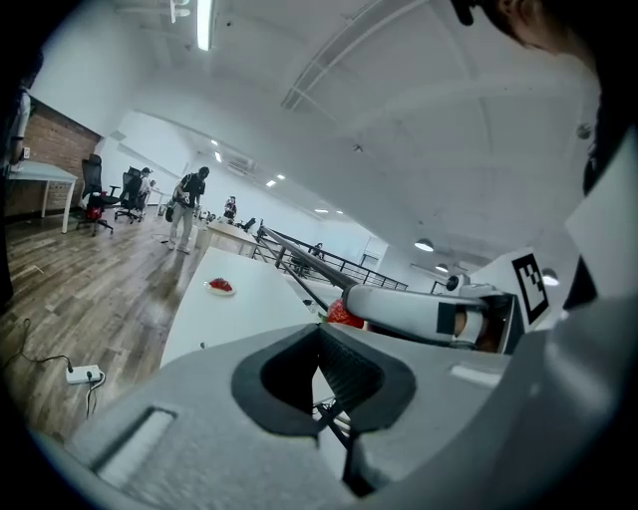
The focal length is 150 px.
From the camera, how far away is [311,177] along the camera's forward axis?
3138 millimetres

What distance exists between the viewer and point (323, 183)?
332.2cm

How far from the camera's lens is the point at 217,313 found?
466 mm

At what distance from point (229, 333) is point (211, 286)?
0.909 ft

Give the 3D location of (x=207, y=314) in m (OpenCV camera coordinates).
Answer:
(-0.384, 0.217, 0.432)

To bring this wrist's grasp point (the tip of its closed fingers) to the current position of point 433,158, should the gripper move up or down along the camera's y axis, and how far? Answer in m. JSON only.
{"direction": "up", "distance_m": 1.908}

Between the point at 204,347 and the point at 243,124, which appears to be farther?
the point at 243,124

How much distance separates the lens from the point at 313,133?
2.743 m

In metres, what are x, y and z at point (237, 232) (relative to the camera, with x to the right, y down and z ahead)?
(-1.408, -0.341, 2.429)

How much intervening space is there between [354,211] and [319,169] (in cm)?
151.3

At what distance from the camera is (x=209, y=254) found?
0.920m

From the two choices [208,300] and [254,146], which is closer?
[208,300]

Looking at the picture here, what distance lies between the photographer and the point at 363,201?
3.907 metres

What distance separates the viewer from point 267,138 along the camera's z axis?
2.403 meters

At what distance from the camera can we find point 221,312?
0.481 metres

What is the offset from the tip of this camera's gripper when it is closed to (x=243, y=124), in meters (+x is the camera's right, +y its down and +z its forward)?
(-1.379, -2.412, 1.978)

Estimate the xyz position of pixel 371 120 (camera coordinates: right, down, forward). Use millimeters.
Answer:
(958, -2401, 2119)

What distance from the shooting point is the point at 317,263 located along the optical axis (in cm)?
105.1

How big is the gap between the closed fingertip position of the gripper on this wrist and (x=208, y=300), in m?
0.605

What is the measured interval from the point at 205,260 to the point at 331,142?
3463 mm

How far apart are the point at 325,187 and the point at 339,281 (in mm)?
3062

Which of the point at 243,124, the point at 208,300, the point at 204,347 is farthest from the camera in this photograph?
the point at 243,124

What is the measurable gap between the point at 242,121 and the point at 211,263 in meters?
2.872

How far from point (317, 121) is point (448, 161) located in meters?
2.760

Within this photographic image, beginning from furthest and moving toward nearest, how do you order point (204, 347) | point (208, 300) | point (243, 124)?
point (243, 124) > point (208, 300) > point (204, 347)
